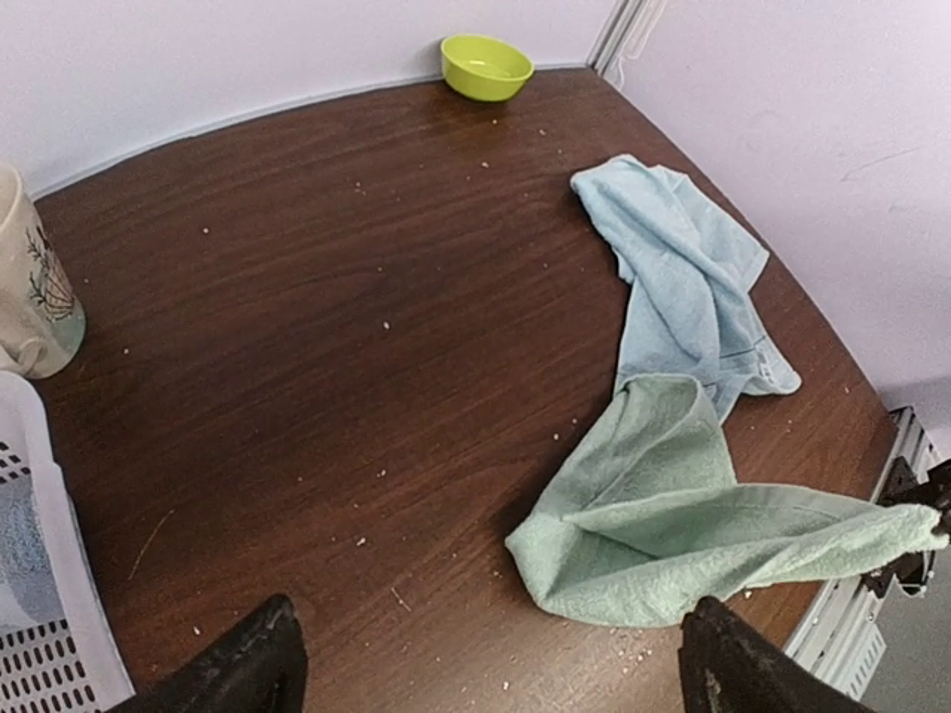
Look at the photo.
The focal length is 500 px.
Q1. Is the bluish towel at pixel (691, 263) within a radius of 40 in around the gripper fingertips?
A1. Yes.

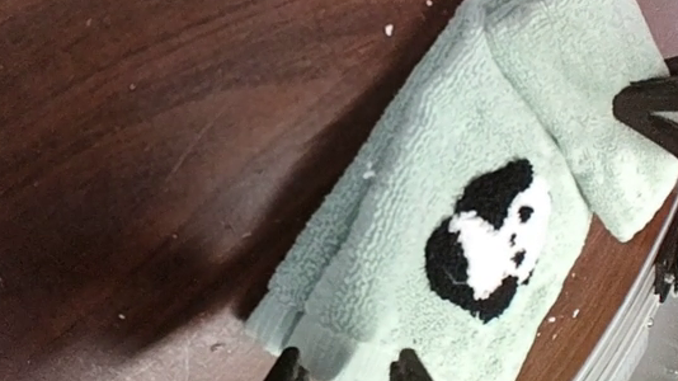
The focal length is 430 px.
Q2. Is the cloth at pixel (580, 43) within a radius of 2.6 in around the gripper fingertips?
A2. No.

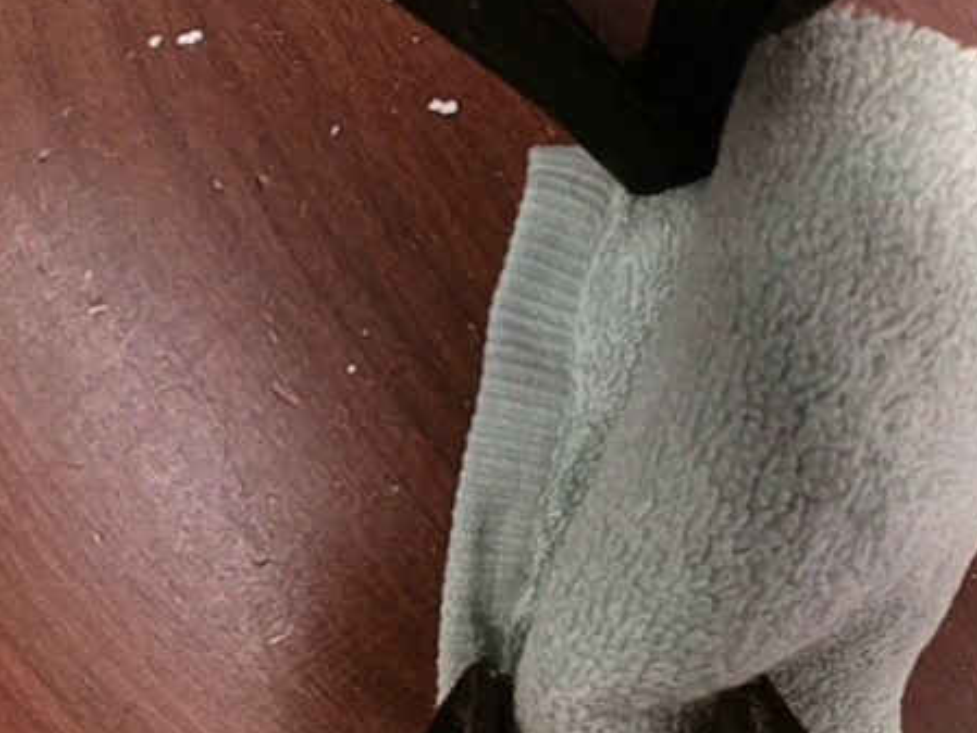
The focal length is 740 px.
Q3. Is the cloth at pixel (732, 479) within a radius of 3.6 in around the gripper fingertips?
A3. Yes.

